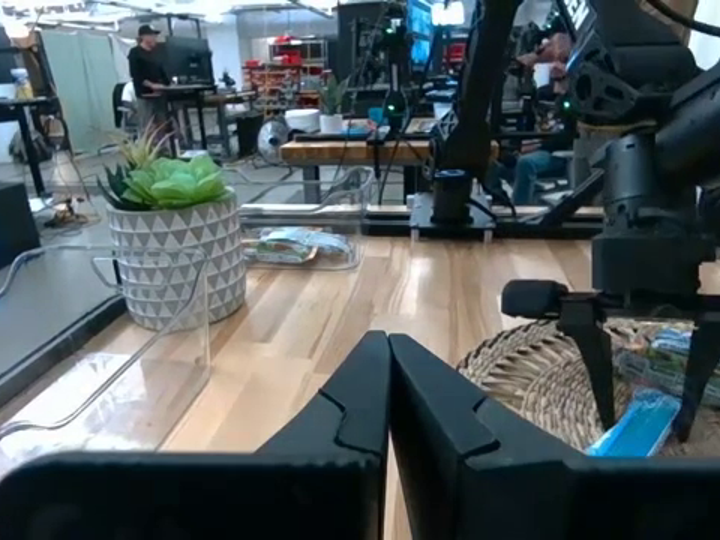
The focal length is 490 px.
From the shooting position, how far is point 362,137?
1945 millimetres

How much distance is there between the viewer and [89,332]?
0.487m

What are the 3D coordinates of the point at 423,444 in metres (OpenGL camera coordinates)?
(0.010, -0.027, -0.074)

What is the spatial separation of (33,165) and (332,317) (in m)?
5.113

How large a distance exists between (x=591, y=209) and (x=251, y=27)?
489.6 cm

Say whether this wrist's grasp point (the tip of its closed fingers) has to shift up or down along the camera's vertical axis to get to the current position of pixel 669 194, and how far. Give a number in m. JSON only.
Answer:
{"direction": "up", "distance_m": 0.069}

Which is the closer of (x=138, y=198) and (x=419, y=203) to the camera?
(x=138, y=198)

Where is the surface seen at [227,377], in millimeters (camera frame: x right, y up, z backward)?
(-116, -93, -419)

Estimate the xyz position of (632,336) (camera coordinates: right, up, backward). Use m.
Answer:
(0.248, -0.061, -0.444)

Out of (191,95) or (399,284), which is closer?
(399,284)

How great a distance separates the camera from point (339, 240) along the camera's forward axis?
0.684m

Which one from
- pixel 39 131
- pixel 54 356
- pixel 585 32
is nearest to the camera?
pixel 585 32

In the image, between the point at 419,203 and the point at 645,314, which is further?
the point at 419,203

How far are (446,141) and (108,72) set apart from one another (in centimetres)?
510.9

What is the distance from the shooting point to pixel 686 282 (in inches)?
11.61

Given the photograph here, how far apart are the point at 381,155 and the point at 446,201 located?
3.761ft

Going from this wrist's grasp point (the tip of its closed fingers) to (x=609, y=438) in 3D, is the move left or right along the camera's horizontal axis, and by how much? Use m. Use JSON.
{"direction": "right", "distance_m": 0.146}

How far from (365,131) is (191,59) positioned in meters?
3.608

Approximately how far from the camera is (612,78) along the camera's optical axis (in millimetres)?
333

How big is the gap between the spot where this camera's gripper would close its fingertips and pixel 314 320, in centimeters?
41.0

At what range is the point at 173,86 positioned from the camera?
4.868 metres

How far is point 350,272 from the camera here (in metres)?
0.638

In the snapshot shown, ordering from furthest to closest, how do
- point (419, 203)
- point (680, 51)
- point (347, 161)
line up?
point (347, 161)
point (419, 203)
point (680, 51)

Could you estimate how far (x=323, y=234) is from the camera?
692mm

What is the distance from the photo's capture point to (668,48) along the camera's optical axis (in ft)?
1.118

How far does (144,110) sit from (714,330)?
17.866ft

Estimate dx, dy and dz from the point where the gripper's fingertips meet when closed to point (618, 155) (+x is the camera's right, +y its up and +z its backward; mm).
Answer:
(172, 100, -232)
